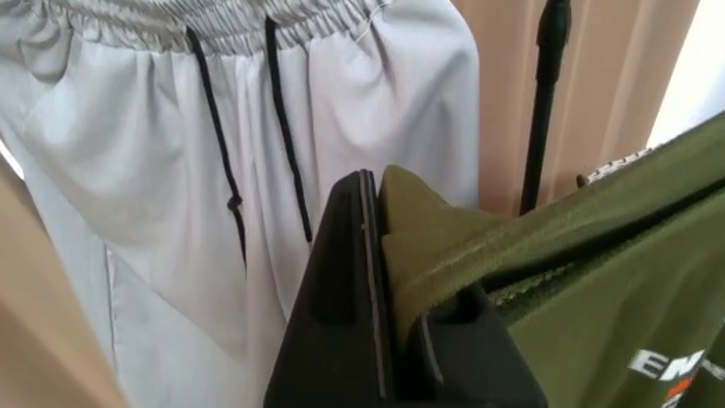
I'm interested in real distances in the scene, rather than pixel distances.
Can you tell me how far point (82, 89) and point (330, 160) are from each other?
206 millimetres

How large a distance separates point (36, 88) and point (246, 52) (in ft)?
0.709

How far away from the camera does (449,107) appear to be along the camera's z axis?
0.706ft

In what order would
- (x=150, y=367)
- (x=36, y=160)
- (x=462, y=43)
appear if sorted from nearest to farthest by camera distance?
1. (x=462, y=43)
2. (x=36, y=160)
3. (x=150, y=367)

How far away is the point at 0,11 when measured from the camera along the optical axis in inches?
12.39

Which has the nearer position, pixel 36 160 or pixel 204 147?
pixel 204 147

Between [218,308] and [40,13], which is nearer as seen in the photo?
[40,13]

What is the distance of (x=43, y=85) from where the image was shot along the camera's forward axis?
1.112 ft

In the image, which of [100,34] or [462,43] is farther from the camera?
[100,34]

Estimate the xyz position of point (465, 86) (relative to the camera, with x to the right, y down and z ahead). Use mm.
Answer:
(46, -54, 210)

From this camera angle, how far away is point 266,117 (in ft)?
0.852

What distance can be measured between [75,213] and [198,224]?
0.587 ft

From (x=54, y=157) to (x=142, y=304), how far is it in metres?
0.247

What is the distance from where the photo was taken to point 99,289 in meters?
0.531

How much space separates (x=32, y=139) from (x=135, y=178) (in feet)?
0.309

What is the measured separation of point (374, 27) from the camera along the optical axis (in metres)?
0.204

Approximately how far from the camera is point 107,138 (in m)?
0.330

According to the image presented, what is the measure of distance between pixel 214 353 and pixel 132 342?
11.7 centimetres

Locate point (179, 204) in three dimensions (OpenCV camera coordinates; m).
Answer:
(-0.151, 0.000, 0.366)

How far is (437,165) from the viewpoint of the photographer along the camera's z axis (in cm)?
23.7

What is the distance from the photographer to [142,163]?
340 millimetres

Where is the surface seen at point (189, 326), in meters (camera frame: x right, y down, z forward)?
(-0.212, 0.149, 0.541)

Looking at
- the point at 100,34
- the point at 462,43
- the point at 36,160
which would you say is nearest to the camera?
the point at 462,43
